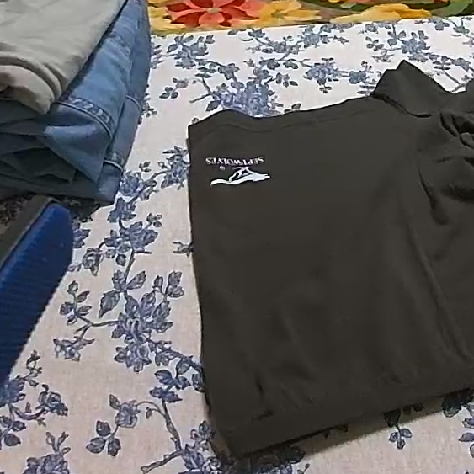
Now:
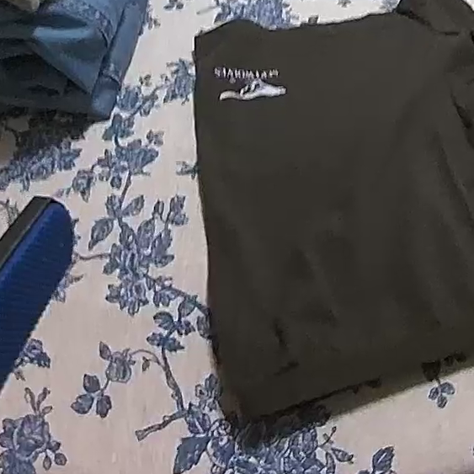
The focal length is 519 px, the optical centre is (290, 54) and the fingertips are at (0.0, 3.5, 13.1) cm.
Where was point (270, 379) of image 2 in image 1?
[252, 423]
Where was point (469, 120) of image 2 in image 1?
[434, 198]
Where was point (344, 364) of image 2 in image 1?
[317, 412]
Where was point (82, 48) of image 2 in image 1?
[88, 143]
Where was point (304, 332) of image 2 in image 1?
[281, 386]
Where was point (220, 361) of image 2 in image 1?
[211, 410]
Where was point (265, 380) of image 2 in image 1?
[248, 424]
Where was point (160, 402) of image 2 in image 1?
[161, 444]
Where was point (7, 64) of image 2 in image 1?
[21, 155]
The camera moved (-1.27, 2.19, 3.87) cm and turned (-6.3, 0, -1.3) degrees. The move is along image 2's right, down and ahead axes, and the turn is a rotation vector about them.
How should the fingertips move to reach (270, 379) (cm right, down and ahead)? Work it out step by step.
Match in image 1: (252, 423)
Lens distortion: too large to triangulate
Estimated depth ≈ 15.6 cm
Right of the camera ≈ -0.7 cm
Down from the camera ≈ 11.4 cm
From the fingertips = (right, down, depth) - fingertips = (-0.7, 11.4, 15.6) - (0.0, 3.5, 13.1) = (-0.7, 7.9, 2.5) cm
Between the fingers? no
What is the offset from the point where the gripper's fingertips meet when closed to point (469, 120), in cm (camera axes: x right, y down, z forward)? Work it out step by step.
Match in image 1: (434, 198)
Lens distortion: significant, but it mostly cancels in the depth
Without the rotation = (434, 198) rotated by (6.3, 0, 1.3) degrees = (428, 141)
Disparity in x = 428 - 469 = -41 px
Pixels from centre = 428 - 290 = 138 px
Depth = (focal length · move right - pixels from centre · move ahead) / disparity = (519 · (-1.27) - 138 · 3.87) / (-41) = (-659.13 - 534.06) / (-41) = -1193.19 / (-41) = 29.1 cm
Right of the camera ≈ 10.5 cm
Down from the camera ≈ 3.9 cm
From the fingertips = (right, down, depth) - fingertips = (10.5, 3.9, 29.1) - (0.0, 3.5, 13.1) = (10.5, 0.4, 16.0) cm
Between the fingers? no
